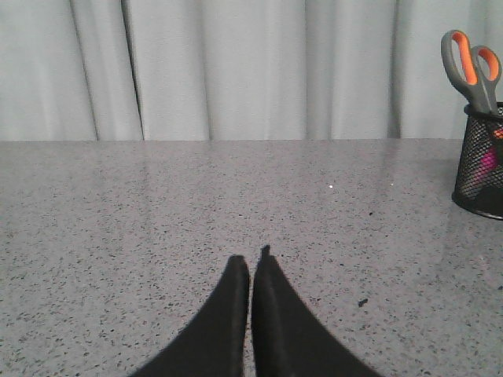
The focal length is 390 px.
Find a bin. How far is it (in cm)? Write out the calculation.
Position in the image: (481, 161)
Opposite edges: (477, 111), (477, 214)
Size in pixels = 214 - 111 = 103 px
Physical size ≈ 9.6 cm
Distance from the camera = focal length * physical size / size in pixels = 390 * 9.6 / 103 = 36.3 cm
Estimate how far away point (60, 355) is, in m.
0.21
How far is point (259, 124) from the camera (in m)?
0.62
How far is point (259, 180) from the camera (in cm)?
45.7
